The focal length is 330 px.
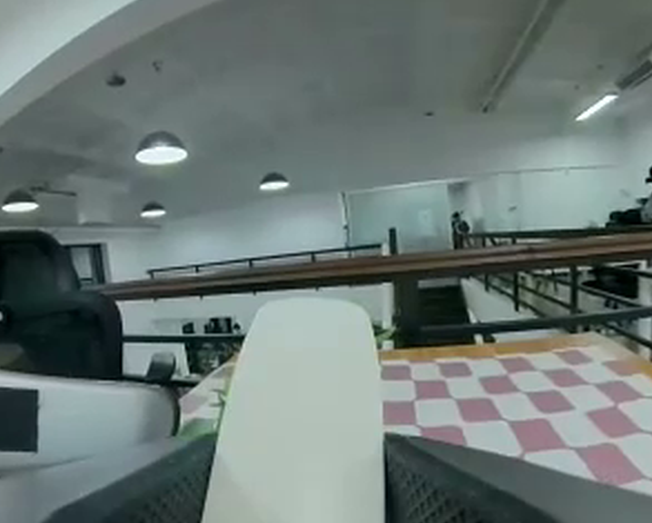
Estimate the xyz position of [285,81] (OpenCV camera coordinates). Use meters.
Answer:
(-0.531, -2.533, 4.387)

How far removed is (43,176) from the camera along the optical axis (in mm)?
4604

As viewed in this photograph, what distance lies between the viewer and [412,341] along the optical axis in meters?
0.97

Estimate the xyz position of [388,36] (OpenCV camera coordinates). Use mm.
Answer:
(773, -2675, 3599)

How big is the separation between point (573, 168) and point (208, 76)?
6.23 meters

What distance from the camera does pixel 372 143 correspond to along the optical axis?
19.783 feet

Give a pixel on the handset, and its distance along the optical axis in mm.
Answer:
[294,464], 82 mm

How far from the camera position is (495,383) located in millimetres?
589

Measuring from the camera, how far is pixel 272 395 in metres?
0.10

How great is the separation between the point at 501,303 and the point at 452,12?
346.6cm

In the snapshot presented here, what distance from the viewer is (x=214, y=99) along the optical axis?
176.04 inches

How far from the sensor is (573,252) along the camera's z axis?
2.785 ft

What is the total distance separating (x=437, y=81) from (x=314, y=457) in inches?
226.59

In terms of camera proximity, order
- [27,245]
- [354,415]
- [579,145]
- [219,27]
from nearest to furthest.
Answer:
1. [354,415]
2. [27,245]
3. [219,27]
4. [579,145]

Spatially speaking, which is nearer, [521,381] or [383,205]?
[521,381]

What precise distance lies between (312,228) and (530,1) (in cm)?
480.4

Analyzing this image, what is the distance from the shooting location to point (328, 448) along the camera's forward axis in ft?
0.28

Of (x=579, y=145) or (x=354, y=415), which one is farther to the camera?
(x=579, y=145)
